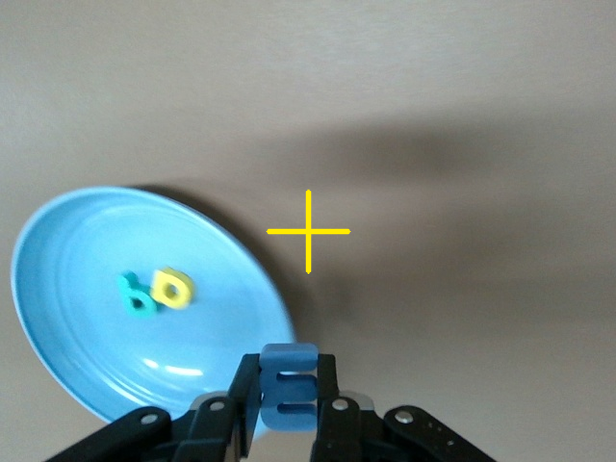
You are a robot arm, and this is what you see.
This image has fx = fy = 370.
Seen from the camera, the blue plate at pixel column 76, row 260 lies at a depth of 25.0 centimetres.
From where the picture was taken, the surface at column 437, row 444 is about 9.7 centimetres away.
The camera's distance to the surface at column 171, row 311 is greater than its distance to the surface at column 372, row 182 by 5.3 centimetres.
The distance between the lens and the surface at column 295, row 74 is 18.8 centimetres.
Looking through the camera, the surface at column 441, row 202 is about 19.5 centimetres away.
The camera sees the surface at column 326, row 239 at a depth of 21.5 centimetres.
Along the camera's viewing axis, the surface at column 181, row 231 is 22.5 centimetres out.
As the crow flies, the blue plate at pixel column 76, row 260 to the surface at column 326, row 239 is 17.2 centimetres.
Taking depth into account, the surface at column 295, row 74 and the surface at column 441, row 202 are 10.0 centimetres apart.
